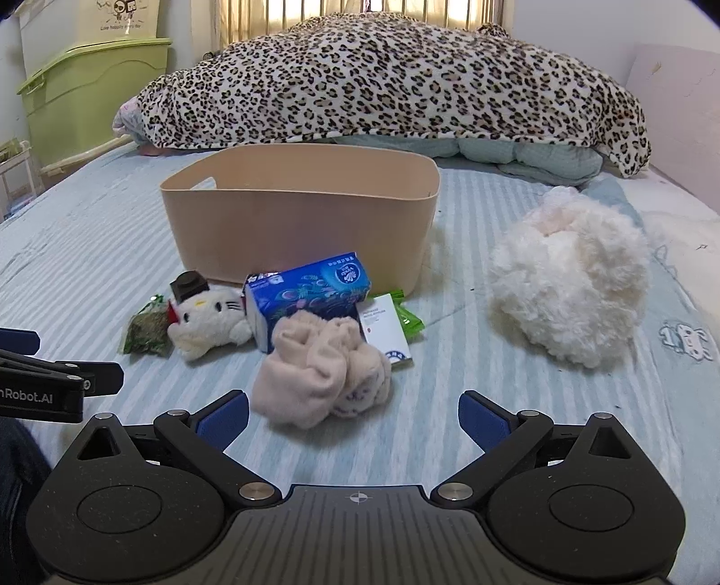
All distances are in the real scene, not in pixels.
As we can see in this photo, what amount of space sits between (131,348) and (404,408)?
24.5 cm

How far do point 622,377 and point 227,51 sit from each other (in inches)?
45.96

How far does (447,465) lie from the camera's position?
210 mm

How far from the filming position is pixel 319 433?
0.747ft

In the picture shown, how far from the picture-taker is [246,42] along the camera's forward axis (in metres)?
0.70

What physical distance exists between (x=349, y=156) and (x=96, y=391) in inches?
15.79

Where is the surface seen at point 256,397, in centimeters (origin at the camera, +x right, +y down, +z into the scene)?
(-6.6, 5.3, 20.8)

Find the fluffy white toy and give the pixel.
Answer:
(569, 288)

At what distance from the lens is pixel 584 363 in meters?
0.26

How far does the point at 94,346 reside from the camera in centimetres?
27.0

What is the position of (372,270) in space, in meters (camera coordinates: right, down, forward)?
(0.014, -0.041, 0.306)

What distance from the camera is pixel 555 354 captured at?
26.8cm

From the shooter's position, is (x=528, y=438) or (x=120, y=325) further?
(x=120, y=325)

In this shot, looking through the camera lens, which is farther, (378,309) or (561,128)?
(561,128)

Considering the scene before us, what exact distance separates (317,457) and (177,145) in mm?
930

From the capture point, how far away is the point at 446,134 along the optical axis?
0.65m

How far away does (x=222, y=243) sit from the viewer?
0.31 meters

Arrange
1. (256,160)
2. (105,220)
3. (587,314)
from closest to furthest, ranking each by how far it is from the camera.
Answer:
(587,314) < (256,160) < (105,220)
